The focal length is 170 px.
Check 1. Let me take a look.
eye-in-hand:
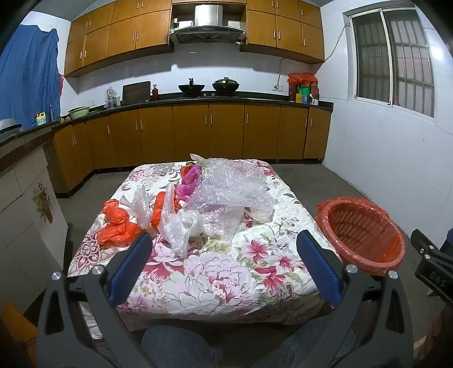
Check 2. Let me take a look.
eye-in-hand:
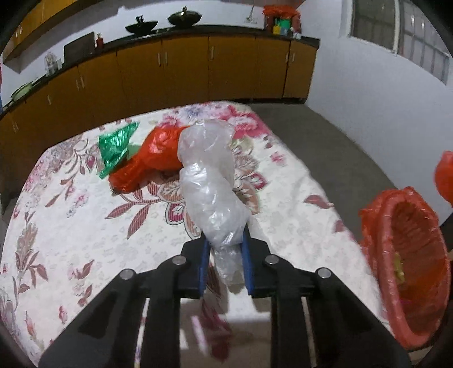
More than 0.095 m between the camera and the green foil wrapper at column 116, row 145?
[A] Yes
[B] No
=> [A]
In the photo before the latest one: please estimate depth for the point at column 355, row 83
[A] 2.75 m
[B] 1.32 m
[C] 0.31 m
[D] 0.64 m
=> [B]
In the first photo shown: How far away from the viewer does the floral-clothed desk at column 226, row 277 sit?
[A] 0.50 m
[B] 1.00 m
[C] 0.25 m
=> [C]
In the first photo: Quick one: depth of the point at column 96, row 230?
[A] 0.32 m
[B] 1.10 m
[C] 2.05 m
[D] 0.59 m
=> [A]
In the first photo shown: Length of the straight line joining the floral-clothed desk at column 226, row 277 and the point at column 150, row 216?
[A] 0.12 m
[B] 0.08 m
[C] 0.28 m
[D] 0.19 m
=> [D]
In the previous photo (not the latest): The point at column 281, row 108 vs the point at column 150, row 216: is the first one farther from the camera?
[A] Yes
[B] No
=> [A]
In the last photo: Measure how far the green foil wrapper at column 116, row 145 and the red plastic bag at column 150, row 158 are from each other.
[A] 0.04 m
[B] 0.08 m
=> [B]
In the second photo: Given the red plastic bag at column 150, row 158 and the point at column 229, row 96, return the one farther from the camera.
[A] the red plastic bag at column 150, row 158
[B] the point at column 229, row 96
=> [B]
